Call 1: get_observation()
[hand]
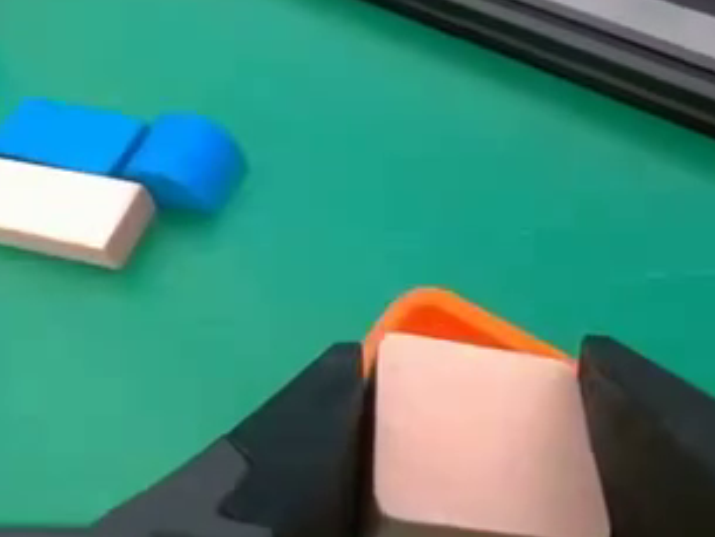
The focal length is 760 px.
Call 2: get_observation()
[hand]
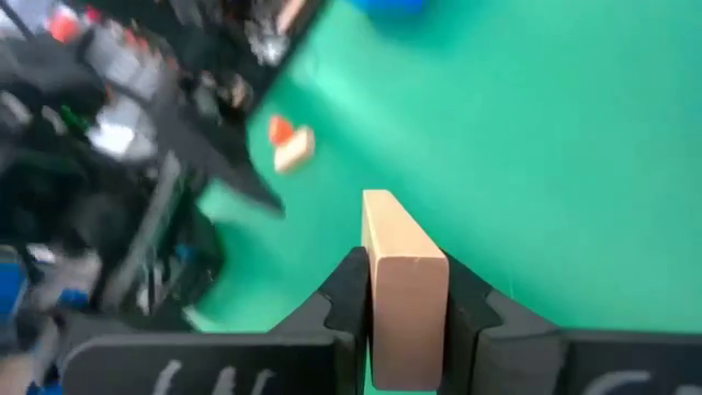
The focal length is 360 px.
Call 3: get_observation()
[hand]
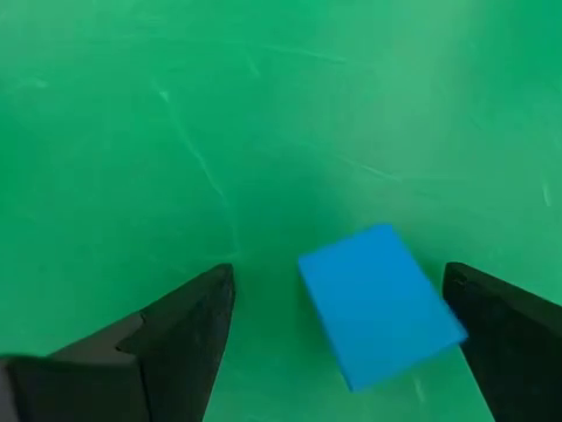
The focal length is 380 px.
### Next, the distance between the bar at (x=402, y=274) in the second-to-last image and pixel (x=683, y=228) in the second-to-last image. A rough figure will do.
0.17 metres or so.

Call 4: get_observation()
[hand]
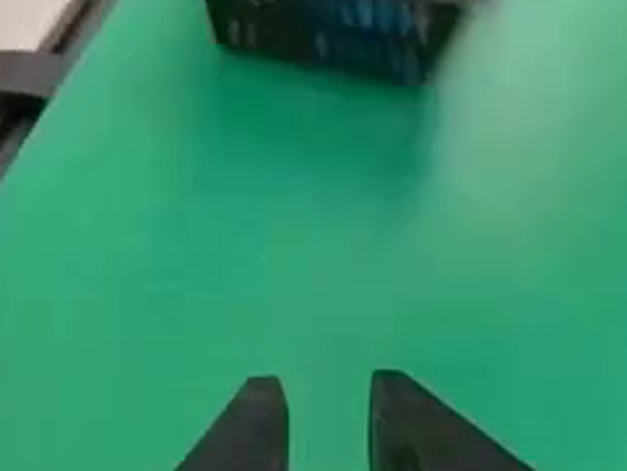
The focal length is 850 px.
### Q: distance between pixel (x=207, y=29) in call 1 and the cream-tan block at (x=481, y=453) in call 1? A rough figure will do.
Around 0.29 metres.

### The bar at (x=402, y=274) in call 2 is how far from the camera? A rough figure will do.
It's 0.07 metres away.

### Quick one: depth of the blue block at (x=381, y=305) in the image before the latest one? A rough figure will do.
I'd estimate 0.09 metres.

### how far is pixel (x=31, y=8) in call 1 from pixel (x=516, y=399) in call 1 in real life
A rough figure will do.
About 0.36 metres apart.

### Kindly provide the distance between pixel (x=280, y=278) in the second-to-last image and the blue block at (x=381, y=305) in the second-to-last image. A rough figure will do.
Approximately 0.03 metres.

